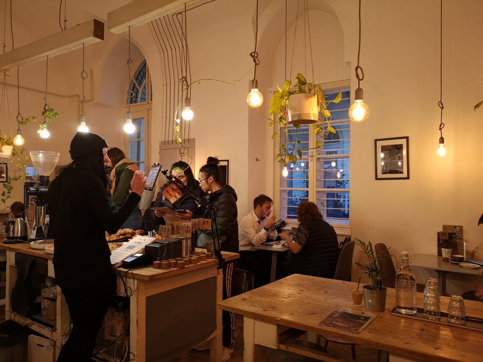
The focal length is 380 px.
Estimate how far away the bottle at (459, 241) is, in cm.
341.0
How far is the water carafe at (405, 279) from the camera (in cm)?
185.9
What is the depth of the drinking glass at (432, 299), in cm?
177.4
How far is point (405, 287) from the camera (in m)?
1.811
